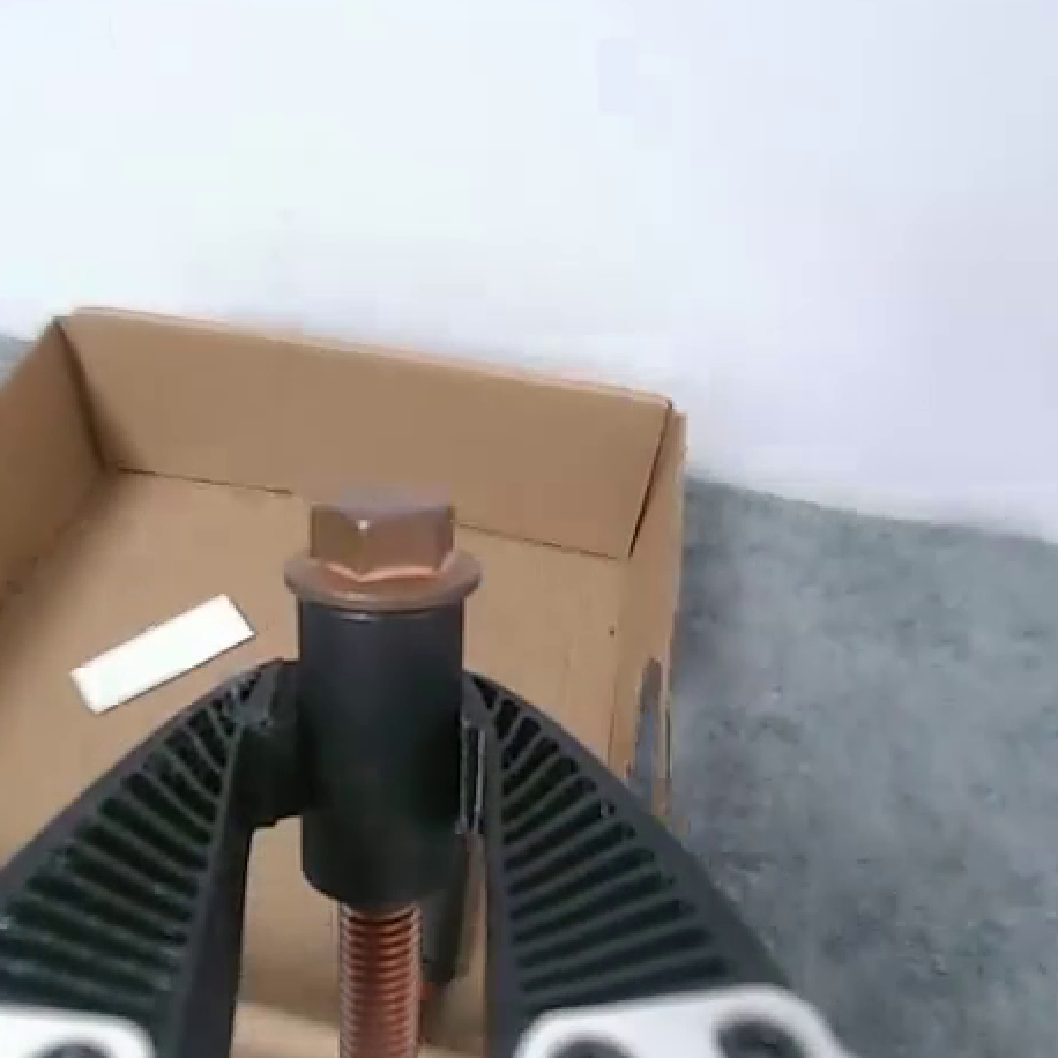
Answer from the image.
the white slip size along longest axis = 52 mm.
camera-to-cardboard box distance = 315 mm.
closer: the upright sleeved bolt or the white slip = The upright sleeved bolt.
